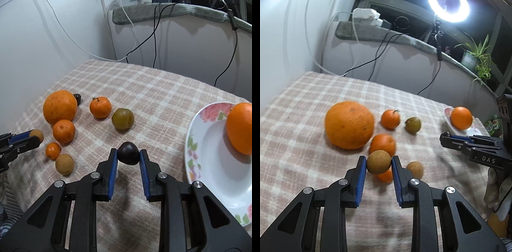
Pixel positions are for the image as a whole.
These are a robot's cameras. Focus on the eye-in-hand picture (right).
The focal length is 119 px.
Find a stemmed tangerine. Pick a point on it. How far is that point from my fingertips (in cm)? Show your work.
Where the fingertips would meet: pixel (378, 160), depth ≈ 13.1 cm
Stemmed tangerine: pixel (390, 119), depth ≈ 21.4 cm
Forward = object depth - fingertip depth = 21.4 - 13.1 = 8.3 cm
Right of the fingertips ≈ 2.1 cm
Down from the fingertips ≈ -5.2 cm
Straight-line distance = √(forward² + right² + down²) = √(8.3² + 2.1² + (-5.2)²) = 10.0 cm
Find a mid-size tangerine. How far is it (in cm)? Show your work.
Position in the image: (382, 144)
Opposite edges: (370, 143), (395, 146)
Size in the image = √((395 - 370)² + (146 - 143)²) = 25 px
Physical size ≈ 3.5 cm
Depth = focal length · physical size / size in the image = 119 · 3.5 / 25 = 16.7 cm
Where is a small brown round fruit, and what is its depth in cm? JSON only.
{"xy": [378, 162], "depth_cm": 11.1}
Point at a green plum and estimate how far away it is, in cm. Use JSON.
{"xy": [412, 125], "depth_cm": 22.3}
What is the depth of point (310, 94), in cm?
23.9
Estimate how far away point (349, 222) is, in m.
0.098
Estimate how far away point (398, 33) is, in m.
0.357
